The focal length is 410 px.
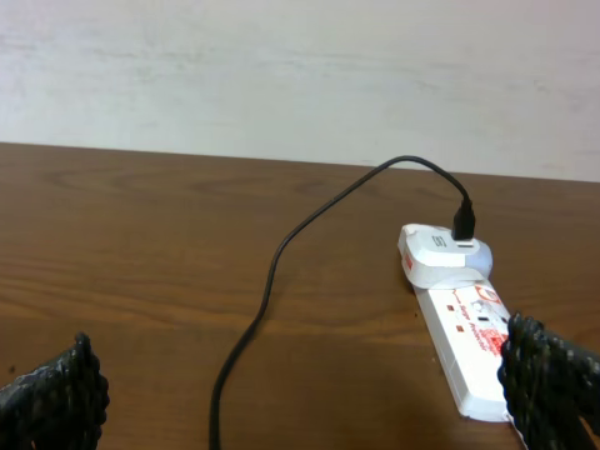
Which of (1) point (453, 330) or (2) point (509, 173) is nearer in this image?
(1) point (453, 330)

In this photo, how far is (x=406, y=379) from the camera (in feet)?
0.944

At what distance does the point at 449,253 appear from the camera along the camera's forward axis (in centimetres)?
32.9

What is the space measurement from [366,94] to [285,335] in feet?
1.250

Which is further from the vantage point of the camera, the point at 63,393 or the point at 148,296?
the point at 148,296

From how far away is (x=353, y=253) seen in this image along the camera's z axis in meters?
0.418

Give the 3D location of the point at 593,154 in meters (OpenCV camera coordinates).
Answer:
(0.435, -0.105, 0.607)

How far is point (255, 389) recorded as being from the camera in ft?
0.895

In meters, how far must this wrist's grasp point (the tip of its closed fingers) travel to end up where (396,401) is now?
0.207

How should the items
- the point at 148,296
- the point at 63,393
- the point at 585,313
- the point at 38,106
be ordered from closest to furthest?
the point at 63,393 → the point at 148,296 → the point at 585,313 → the point at 38,106

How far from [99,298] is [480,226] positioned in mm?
410

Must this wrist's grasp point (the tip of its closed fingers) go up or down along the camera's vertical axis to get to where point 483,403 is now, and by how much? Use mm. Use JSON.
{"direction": "down", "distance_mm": 78}

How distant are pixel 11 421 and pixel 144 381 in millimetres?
225

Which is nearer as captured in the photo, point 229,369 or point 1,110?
point 229,369

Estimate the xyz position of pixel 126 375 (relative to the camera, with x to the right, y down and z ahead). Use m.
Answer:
(-0.118, 0.103, 0.273)

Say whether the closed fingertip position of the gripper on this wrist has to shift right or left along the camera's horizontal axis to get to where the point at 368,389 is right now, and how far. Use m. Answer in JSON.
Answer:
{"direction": "right", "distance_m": 0.049}

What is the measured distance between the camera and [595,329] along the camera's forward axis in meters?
0.344

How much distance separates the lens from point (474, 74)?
0.550 m

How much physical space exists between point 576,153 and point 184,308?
1.972ft

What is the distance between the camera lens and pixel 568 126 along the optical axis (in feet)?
1.923

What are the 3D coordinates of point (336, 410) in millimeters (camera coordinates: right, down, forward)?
(24, 120, 263)

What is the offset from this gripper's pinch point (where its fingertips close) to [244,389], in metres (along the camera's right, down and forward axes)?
(-0.035, 0.076, 0.176)

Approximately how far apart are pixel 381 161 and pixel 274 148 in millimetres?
164

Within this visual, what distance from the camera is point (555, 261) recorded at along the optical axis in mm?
425

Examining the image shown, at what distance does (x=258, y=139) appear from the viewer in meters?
0.601

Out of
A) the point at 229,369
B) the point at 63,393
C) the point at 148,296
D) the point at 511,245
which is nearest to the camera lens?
the point at 63,393

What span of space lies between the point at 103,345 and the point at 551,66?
24.40 inches
